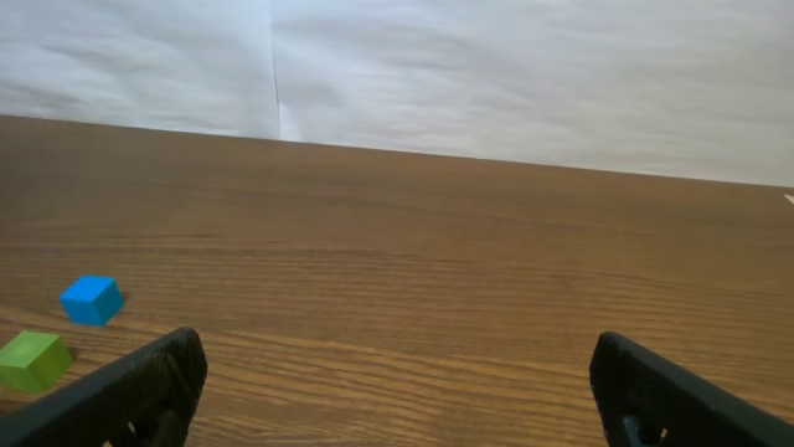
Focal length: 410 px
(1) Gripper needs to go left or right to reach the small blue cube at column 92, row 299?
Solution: left
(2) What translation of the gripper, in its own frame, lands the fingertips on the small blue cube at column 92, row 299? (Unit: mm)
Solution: left 228 mm, down 115 mm, forward 161 mm
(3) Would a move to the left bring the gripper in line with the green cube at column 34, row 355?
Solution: yes
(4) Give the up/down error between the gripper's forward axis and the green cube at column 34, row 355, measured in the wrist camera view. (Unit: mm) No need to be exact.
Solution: down 119 mm
